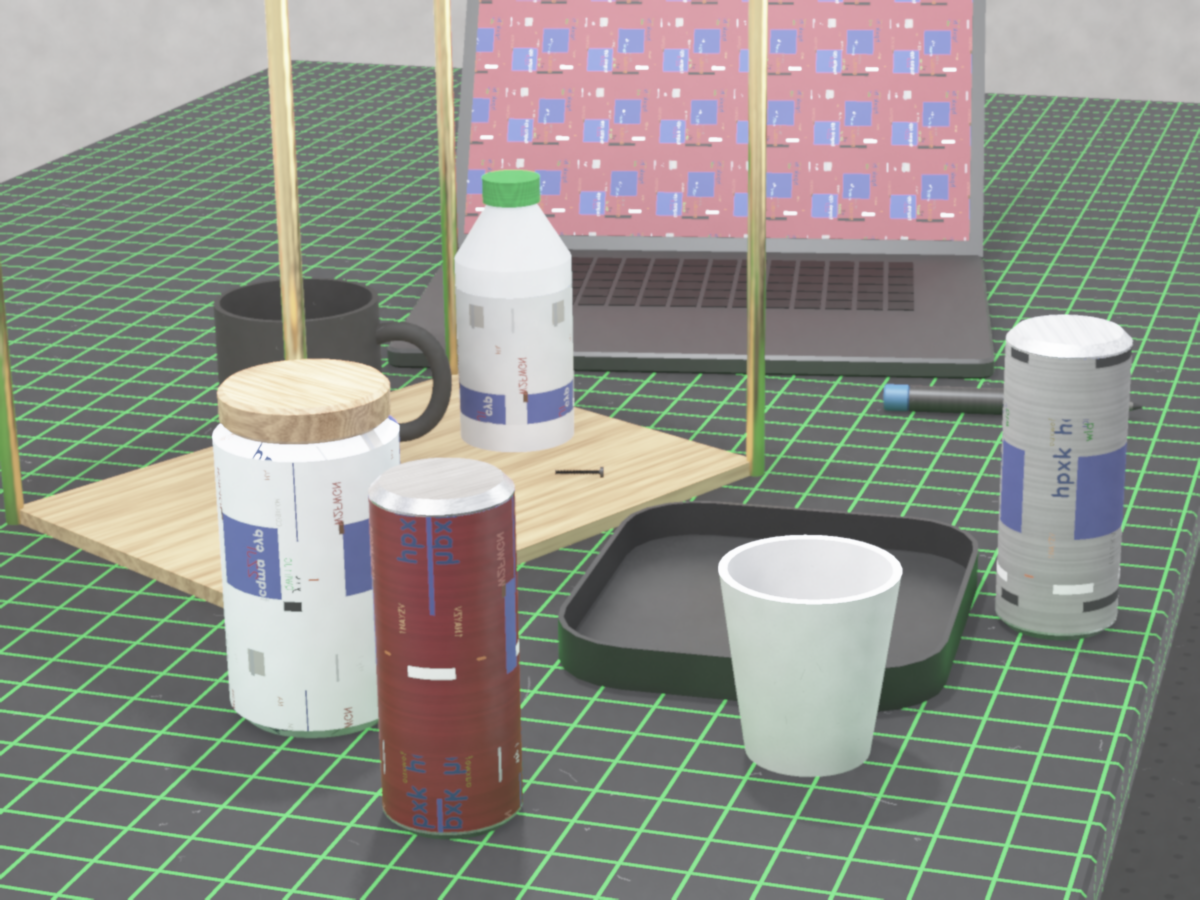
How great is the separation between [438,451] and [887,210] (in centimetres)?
47.7

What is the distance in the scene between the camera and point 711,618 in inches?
44.74

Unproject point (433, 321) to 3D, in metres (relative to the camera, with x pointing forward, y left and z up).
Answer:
(1.555, 0.101, 0.078)

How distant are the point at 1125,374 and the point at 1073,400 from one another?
2.7 cm

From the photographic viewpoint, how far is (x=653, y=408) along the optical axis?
142.8cm

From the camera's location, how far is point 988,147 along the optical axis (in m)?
2.044

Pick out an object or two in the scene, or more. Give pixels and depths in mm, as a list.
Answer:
- jar [301,541]: 999 mm
- laptop [677,179]: 1718 mm

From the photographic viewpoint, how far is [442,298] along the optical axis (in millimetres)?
1603

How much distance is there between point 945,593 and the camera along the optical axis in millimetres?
1160

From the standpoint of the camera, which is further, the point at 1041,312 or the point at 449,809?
the point at 1041,312

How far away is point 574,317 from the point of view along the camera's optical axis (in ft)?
5.115

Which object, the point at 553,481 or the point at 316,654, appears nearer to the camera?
the point at 316,654

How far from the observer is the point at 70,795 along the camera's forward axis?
3.242ft

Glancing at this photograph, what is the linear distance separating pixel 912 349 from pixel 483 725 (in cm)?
61.6

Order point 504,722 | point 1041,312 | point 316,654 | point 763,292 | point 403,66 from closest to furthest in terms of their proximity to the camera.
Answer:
1. point 504,722
2. point 316,654
3. point 763,292
4. point 1041,312
5. point 403,66

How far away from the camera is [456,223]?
56.73 inches

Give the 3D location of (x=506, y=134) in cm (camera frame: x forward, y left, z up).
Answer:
(173.9, 6.3, 21.4)

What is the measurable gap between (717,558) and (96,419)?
406 mm
